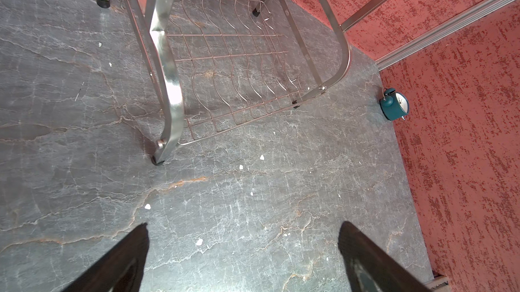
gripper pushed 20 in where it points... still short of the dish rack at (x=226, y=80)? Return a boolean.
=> false
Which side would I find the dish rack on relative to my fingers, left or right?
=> left
